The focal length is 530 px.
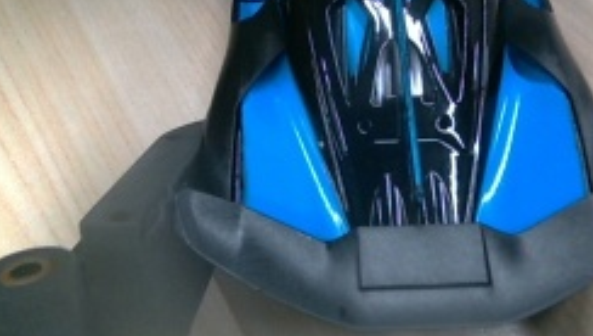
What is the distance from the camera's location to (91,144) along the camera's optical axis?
0.120 m

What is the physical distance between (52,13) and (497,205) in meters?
0.120

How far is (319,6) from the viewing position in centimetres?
9.2

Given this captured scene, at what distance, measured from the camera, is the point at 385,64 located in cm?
8.6

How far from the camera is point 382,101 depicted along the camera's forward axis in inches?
3.29

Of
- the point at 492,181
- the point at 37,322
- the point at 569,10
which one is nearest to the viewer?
the point at 37,322

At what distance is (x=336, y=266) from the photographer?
7.0 centimetres

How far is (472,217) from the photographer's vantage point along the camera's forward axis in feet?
0.247

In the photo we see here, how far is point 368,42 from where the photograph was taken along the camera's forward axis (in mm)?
88

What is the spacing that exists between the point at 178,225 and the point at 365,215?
25 mm

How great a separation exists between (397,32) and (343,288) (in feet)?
0.143

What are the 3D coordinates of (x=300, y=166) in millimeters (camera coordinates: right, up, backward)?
(1, 0, -81)

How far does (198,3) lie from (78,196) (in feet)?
0.182

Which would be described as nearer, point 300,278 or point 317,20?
point 300,278

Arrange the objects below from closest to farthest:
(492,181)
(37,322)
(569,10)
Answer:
(37,322)
(492,181)
(569,10)

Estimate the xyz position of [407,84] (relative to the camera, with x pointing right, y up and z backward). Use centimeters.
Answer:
(1.8, 1.4, -8.3)

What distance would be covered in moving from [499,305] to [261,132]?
40 millimetres

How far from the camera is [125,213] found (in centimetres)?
6.7

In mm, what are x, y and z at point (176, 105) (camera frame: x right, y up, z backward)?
(-27, 14, -122)

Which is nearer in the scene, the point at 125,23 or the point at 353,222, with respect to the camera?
the point at 353,222

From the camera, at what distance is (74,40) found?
0.440ft

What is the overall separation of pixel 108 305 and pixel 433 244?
0.042 meters
